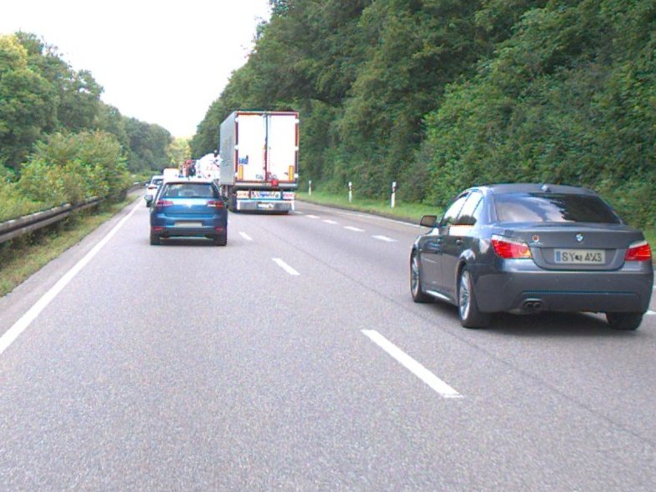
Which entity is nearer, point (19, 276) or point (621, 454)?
point (621, 454)

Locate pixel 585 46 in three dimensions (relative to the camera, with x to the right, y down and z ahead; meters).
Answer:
(7.90, -5.89, 42.23)

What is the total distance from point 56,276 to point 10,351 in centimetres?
840

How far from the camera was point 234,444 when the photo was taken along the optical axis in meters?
7.72

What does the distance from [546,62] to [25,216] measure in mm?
27209

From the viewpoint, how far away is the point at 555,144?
41203mm

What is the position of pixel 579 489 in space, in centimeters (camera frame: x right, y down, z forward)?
(123, 113, 682)

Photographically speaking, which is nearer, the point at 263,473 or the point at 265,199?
the point at 263,473

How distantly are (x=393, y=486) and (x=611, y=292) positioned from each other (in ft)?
20.2

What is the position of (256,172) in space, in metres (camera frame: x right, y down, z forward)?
(-2.87, -2.78, 53.40)

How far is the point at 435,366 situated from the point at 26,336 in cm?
402

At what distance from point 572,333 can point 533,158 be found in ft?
100

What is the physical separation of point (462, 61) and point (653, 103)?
30.5 m

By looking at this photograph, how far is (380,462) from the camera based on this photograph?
7362 mm

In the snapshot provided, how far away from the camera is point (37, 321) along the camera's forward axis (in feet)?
45.4

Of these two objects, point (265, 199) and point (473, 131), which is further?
point (265, 199)

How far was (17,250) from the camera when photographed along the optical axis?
23843mm

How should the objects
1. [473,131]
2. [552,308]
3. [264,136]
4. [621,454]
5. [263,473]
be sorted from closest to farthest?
1. [263,473]
2. [621,454]
3. [552,308]
4. [473,131]
5. [264,136]

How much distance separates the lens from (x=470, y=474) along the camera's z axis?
23.5 ft

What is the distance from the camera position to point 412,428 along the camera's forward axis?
8.34 meters

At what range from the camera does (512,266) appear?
41.7 ft

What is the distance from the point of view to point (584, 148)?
1521 inches

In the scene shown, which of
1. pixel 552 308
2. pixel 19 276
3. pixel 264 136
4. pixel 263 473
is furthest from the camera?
pixel 264 136
